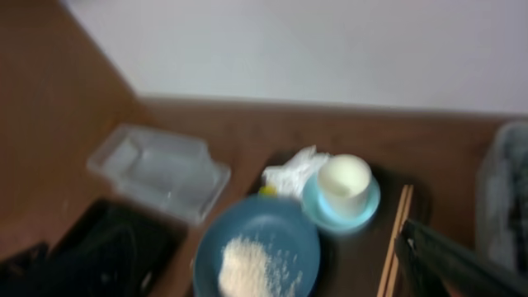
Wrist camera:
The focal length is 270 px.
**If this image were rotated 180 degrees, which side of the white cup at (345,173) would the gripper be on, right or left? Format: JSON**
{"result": "right"}

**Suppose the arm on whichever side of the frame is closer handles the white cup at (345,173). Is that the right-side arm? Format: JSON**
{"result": "yes"}

